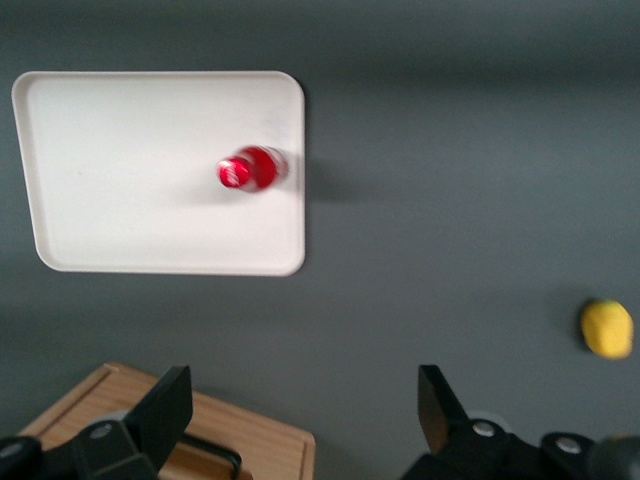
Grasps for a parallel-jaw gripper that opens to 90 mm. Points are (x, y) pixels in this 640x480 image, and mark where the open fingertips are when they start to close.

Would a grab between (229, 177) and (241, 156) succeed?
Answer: No

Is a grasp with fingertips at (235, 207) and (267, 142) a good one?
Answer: Yes

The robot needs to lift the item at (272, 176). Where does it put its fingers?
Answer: [[244, 142], [256, 202]]

